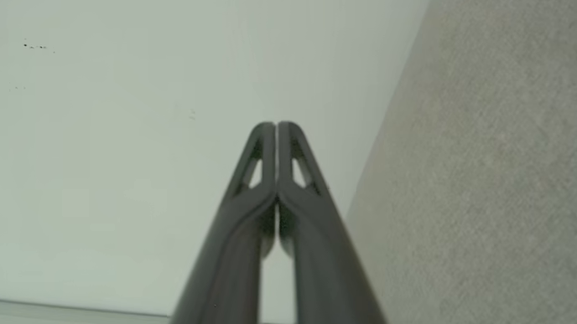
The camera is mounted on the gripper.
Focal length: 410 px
Could you check which is nearer to the camera, pixel [184, 10] or pixel [506, 11]? Pixel [506, 11]
what depth is pixel [496, 272] at ~21.7 cm
Please report the distance between the lens and pixel [504, 208]. ~21.4 cm
How far from the camera would you say pixel [286, 97] is? ~65.5 cm
Range to pixel [322, 39]? ~59.5 cm
